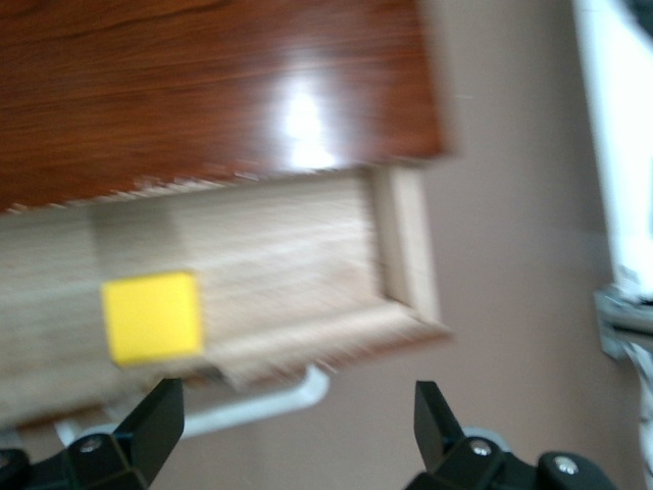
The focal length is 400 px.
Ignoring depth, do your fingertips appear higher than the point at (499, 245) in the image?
no
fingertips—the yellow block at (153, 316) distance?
roughly 15 centimeters
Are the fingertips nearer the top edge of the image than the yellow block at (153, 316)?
no
